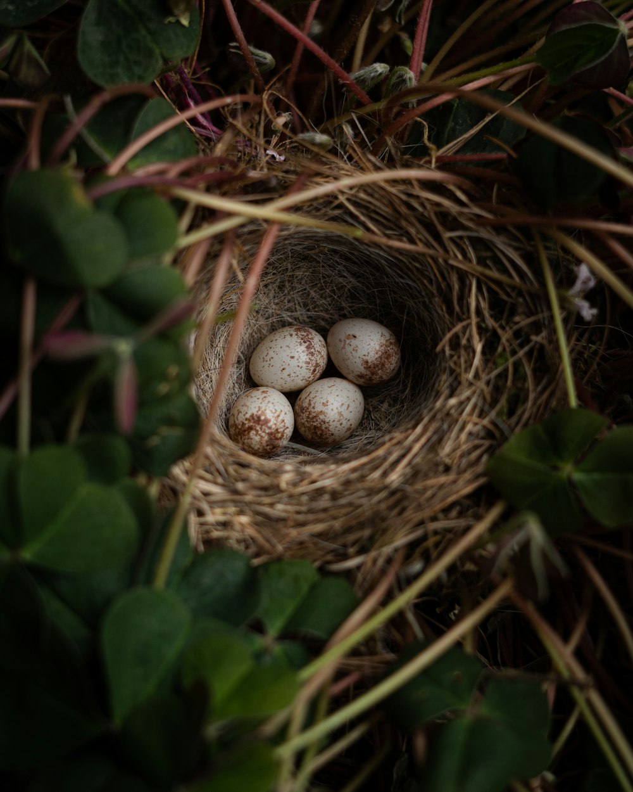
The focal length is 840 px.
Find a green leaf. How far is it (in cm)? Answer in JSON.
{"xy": [141, 645], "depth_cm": 17.7}
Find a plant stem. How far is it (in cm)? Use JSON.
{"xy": [214, 407], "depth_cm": 19.5}
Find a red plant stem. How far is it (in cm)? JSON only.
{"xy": [25, 365], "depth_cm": 17.5}
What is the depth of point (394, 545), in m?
0.21
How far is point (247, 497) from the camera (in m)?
0.23
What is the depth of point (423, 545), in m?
0.21
